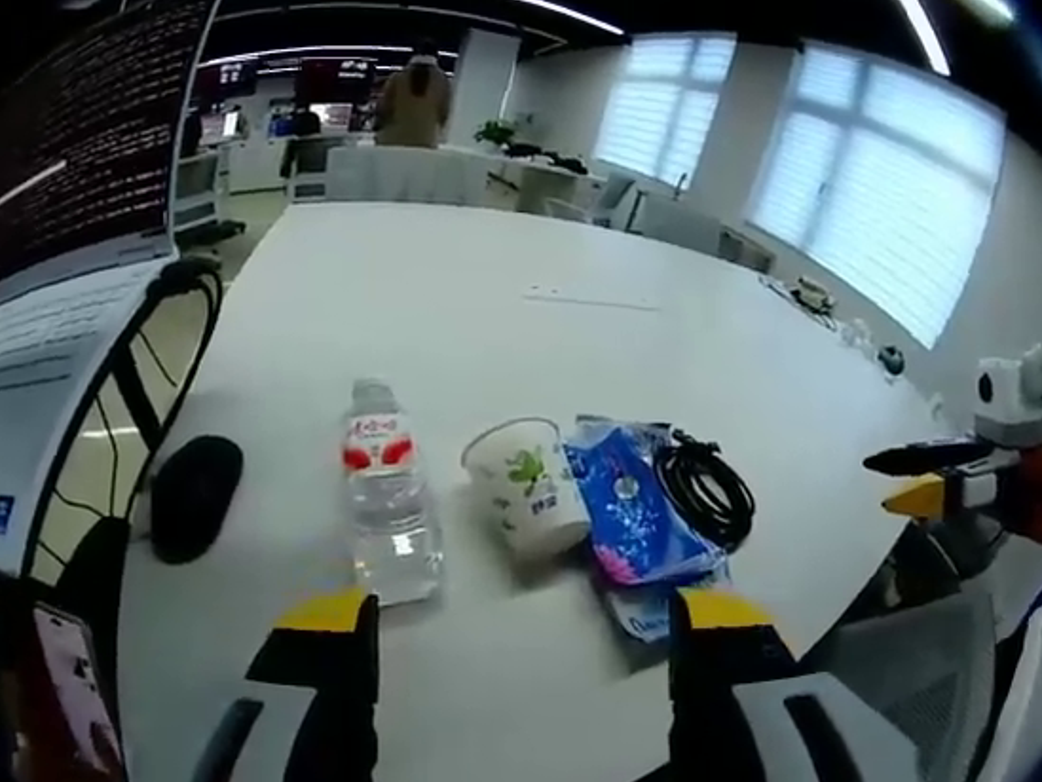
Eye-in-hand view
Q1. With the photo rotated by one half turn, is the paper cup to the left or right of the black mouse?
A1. Left

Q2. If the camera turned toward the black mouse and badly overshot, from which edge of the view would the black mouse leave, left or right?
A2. Right

